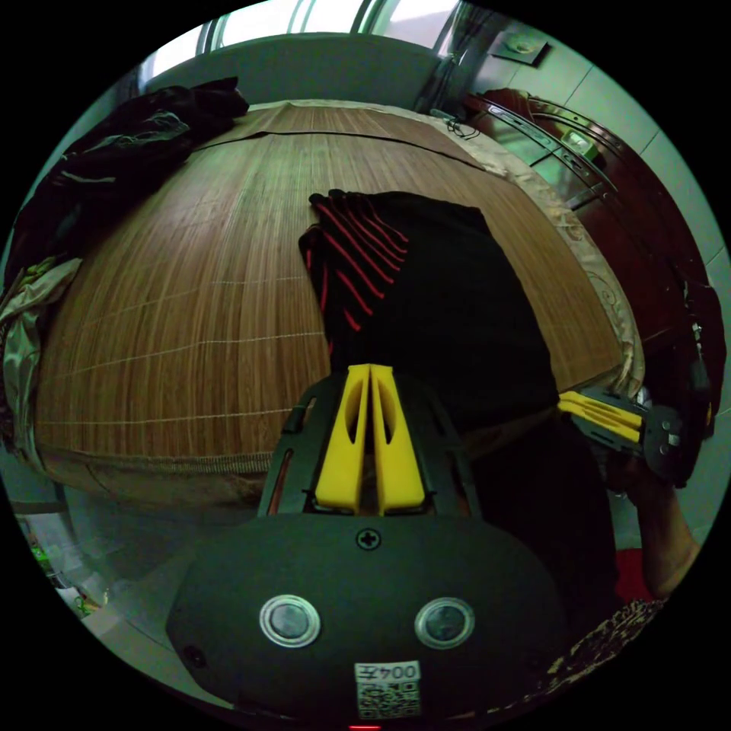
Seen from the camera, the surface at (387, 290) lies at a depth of 9 in.
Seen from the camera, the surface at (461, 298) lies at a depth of 9 in.
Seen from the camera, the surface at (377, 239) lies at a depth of 10 in.
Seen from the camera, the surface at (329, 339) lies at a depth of 8 in.
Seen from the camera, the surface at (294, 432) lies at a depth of 3 in.
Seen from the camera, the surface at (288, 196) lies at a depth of 11 in.
